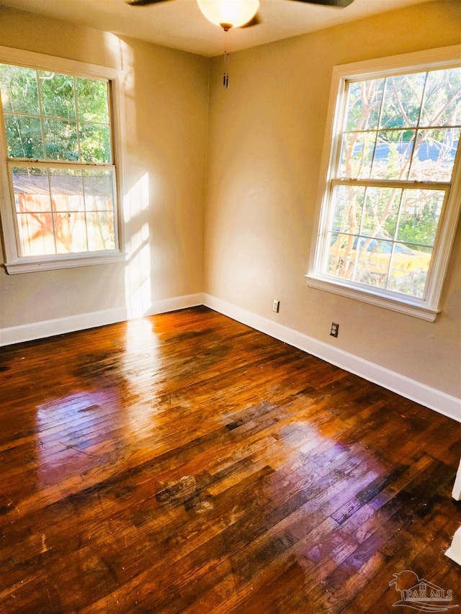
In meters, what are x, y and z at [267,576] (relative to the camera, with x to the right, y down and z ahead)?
(0.15, 1.08, 1.55)

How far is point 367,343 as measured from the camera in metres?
3.08

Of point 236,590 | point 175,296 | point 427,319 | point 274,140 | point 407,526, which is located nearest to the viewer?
point 236,590

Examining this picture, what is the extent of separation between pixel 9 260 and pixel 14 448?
1.71m

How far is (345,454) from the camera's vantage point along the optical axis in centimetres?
226

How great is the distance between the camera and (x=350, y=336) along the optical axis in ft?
10.5

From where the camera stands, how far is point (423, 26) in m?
2.42

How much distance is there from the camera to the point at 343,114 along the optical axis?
9.70 ft

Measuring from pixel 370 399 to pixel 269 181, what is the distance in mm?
2127

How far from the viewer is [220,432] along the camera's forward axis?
2.39 meters

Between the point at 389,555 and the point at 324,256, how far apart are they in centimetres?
223

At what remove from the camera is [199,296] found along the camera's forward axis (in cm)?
470

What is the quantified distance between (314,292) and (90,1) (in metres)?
2.70

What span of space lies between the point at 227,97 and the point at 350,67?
1.45 metres

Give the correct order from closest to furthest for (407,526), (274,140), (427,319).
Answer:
1. (407,526)
2. (427,319)
3. (274,140)

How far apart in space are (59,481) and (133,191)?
2.73 metres

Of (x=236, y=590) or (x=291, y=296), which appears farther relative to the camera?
(x=291, y=296)

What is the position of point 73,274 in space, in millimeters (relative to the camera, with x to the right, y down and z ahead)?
(-1484, -306, 3635)

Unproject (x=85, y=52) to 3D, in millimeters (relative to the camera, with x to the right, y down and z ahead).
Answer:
(-1215, -2135, 3227)

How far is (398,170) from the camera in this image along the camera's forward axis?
271 centimetres

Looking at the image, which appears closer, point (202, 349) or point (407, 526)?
point (407, 526)

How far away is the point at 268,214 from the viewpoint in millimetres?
3697

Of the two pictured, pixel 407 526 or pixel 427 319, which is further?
pixel 427 319
